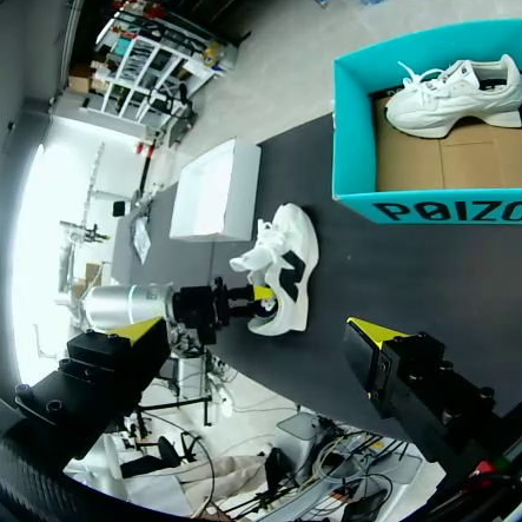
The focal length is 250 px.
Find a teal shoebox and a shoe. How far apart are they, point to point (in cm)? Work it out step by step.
Teal shoebox: pixel (369, 71), depth ≈ 37.2 cm
Shoe: pixel (283, 259), depth ≈ 50.2 cm
Offset in the image plane ≈ 40.1 cm
Depth offset = 50.2 − 37.2 = 13.0 cm
Distance = √(offset in the image plane² + depth offset²) = √(40.1² + 13.0²) = 42.2 cm
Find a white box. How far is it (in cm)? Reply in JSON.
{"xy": [215, 200], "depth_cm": 88.9}
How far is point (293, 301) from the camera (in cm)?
48.9
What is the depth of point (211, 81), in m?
3.28
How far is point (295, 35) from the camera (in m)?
1.96
